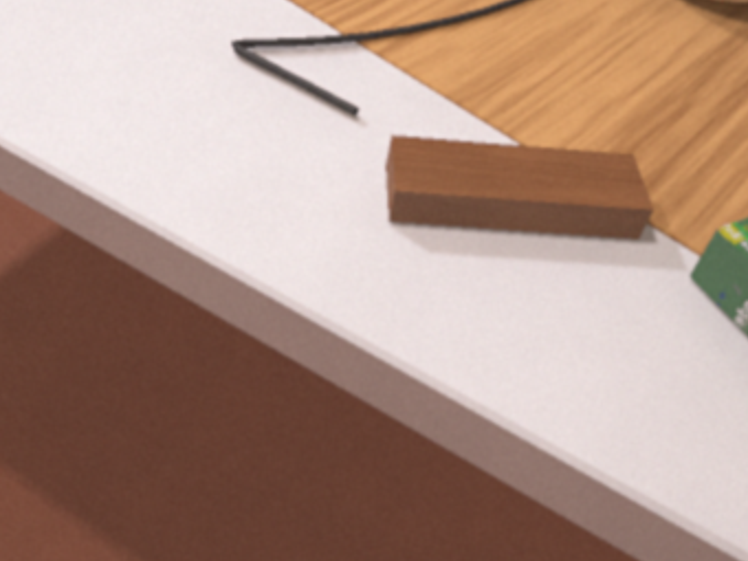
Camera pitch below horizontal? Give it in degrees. about 49°
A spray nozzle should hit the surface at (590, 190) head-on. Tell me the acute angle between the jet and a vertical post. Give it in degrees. about 0°
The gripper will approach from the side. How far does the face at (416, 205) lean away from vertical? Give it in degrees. about 0°
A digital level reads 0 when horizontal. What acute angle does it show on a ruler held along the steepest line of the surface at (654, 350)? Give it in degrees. about 0°
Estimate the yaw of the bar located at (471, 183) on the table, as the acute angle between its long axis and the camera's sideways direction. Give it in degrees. about 2°
